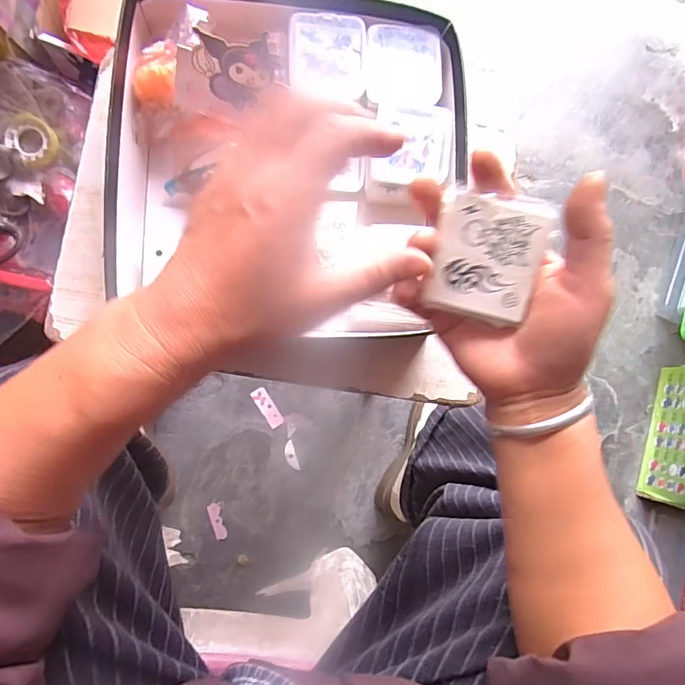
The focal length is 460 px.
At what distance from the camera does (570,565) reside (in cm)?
25.6

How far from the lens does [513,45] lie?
888mm

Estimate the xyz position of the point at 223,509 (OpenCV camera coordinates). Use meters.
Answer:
(-0.191, 0.269, 0.736)

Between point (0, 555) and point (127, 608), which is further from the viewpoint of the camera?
point (127, 608)

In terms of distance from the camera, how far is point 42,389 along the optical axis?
18.9 cm

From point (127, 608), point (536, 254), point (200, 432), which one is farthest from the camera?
point (200, 432)

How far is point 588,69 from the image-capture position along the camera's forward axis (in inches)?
34.58

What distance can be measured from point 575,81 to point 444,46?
28.21 inches

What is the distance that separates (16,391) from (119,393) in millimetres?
48

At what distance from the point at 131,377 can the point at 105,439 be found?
30 mm

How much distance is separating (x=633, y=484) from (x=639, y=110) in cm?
70.9

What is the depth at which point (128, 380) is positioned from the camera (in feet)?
0.607

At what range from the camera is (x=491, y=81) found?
839 mm

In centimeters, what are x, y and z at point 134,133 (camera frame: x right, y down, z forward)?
(-14.3, -14.3, 31.3)

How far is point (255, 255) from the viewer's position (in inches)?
7.31

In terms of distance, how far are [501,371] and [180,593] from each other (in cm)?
68.2

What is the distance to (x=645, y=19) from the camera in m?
0.895

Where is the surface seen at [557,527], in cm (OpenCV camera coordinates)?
(12.1, 10.4, 25.7)

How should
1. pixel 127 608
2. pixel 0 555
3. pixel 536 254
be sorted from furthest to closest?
pixel 127 608 → pixel 536 254 → pixel 0 555

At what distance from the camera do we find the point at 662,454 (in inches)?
31.36

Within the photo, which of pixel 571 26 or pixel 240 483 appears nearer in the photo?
pixel 240 483

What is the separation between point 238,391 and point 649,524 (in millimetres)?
759

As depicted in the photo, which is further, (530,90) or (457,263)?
(530,90)
